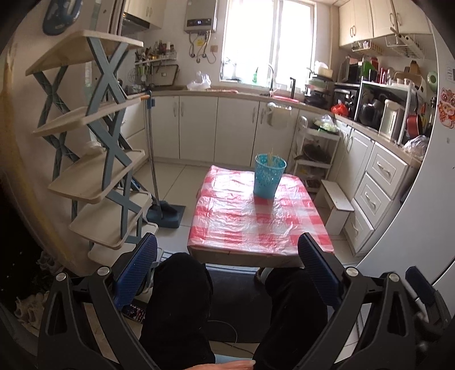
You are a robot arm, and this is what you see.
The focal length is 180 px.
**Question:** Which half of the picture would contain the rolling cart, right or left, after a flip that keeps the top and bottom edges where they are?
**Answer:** left

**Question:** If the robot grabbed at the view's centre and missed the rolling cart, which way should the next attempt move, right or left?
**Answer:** right

